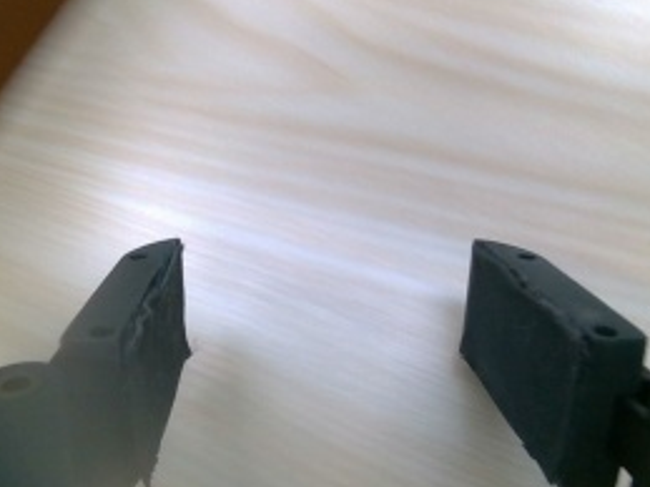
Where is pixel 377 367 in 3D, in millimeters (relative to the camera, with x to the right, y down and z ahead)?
(11, 26, 116)

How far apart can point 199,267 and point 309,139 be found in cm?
4.4

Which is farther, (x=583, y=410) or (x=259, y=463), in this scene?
(x=259, y=463)

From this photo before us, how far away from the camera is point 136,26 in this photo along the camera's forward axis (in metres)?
0.161

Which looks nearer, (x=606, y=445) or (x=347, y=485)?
(x=606, y=445)

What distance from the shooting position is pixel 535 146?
0.136 meters

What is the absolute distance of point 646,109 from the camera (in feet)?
0.455

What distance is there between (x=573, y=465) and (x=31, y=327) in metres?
0.116

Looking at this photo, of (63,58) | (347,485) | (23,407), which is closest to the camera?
(23,407)

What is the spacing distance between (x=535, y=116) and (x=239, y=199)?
76mm

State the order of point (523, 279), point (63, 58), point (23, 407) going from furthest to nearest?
point (63, 58), point (523, 279), point (23, 407)

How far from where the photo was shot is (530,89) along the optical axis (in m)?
0.142

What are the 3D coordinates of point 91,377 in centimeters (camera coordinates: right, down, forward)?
(-2.8, 1.6, 6.4)

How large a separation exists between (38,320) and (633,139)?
149 millimetres

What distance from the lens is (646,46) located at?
0.146 metres

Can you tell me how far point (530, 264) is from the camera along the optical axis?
0.087m

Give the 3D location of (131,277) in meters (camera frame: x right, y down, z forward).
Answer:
(-0.029, 0.005, 0.081)

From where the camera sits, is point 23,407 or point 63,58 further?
point 63,58

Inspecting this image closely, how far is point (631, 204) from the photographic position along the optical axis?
128mm

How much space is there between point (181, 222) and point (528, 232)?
0.082m

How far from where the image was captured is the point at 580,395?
0.070 m

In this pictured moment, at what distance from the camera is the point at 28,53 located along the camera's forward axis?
156 millimetres

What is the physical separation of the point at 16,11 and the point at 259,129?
0.260 feet
